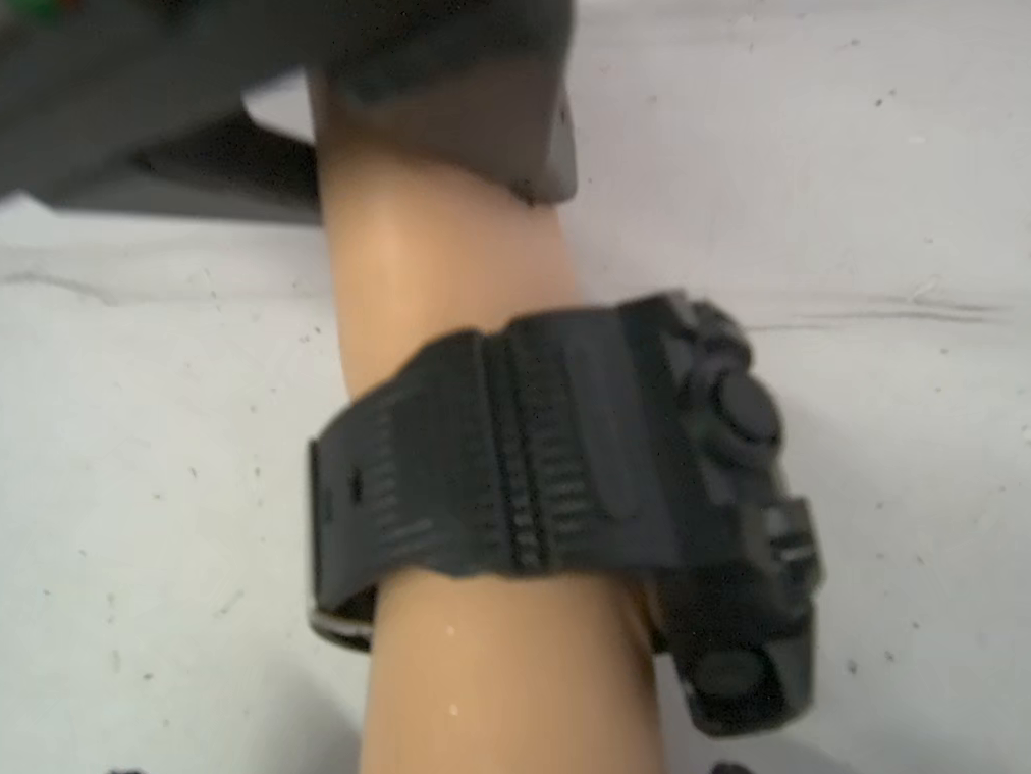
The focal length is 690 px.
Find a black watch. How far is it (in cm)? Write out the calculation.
Position in the image: (566, 444)
Endpoints: (311, 517), (808, 513)
Size in pixels = √((808 - 311)² + (517 - 513)²) = 497 px
Real size ≈ 5.9 cm
Depth = focal length × real size / size in pixels = 690 × 5.9 / 497 = 8.2 cm
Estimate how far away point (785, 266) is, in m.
0.165
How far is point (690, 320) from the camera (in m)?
0.078
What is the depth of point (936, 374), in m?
0.143
